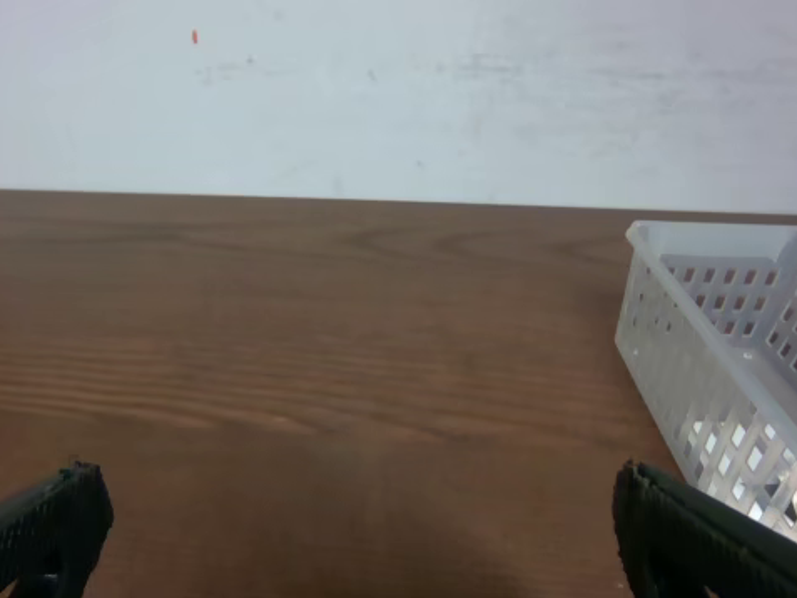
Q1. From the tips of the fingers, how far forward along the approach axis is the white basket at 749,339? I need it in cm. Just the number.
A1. 26.2

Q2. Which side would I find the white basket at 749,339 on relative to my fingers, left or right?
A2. right

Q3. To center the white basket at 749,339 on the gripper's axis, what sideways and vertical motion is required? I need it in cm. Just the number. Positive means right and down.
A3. [28.1, 12.1]

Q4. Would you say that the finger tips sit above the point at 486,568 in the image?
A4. yes

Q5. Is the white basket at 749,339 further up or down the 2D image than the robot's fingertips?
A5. up

